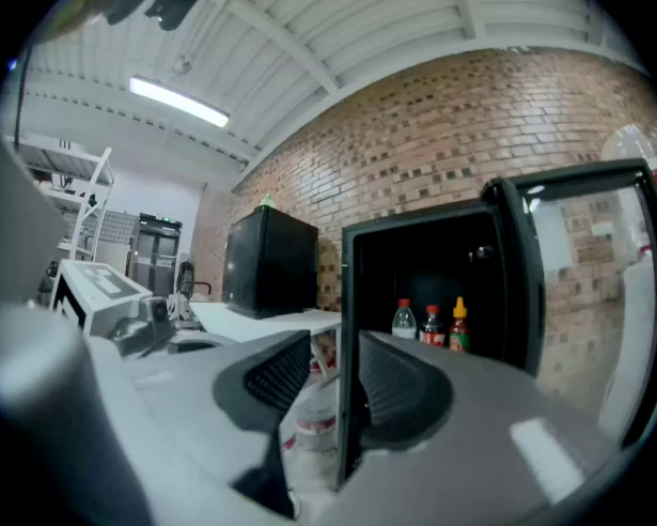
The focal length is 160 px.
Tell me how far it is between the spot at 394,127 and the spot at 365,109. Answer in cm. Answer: Approximately 36.2 cm.
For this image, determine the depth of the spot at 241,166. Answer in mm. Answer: Approximately 2328 mm.
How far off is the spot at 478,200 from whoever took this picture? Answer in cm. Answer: Approximately 22.8 cm.
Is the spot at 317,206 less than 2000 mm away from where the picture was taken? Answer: Yes.
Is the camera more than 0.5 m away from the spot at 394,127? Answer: Yes.
